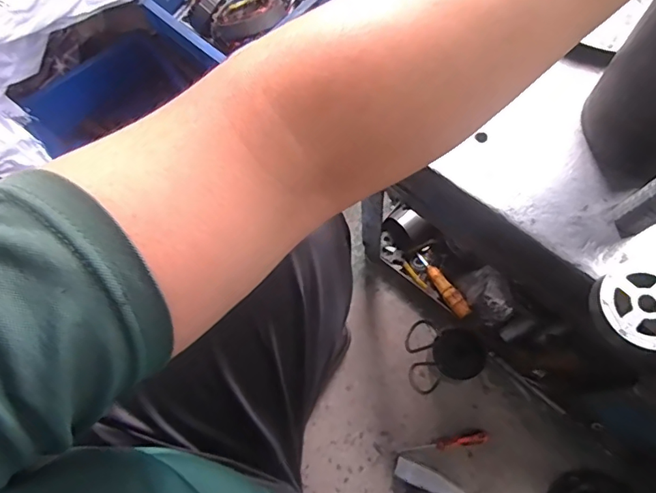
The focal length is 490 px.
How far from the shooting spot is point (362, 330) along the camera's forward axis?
2.967 ft

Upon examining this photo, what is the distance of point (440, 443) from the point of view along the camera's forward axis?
83.6 cm

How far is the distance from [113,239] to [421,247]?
0.797 meters

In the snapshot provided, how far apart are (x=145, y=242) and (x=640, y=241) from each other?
475 millimetres

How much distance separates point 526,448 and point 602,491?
0.127 metres

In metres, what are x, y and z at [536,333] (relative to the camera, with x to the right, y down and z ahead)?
(0.354, 0.146, 0.816)

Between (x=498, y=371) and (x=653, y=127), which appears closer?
(x=653, y=127)

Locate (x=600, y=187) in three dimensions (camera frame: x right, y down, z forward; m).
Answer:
(0.278, -0.060, 0.485)

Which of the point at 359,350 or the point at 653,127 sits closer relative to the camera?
the point at 653,127

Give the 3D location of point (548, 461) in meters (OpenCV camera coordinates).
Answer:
(0.372, 0.361, 0.822)

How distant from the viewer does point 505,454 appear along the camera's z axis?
32.64 inches

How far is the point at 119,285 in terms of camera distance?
18.7 cm

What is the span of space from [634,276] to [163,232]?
417mm

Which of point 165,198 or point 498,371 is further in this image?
point 498,371

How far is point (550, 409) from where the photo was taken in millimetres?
836

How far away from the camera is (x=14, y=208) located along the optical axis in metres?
0.186

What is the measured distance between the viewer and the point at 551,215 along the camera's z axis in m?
0.476

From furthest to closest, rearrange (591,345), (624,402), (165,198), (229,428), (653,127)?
(591,345) → (624,402) → (229,428) → (653,127) → (165,198)

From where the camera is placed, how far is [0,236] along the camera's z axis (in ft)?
0.579

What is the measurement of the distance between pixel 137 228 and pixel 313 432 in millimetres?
746

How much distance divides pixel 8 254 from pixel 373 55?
154 mm

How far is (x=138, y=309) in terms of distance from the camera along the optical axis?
19.1 cm

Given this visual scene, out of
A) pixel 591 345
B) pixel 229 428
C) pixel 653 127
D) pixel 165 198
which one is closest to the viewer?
pixel 165 198
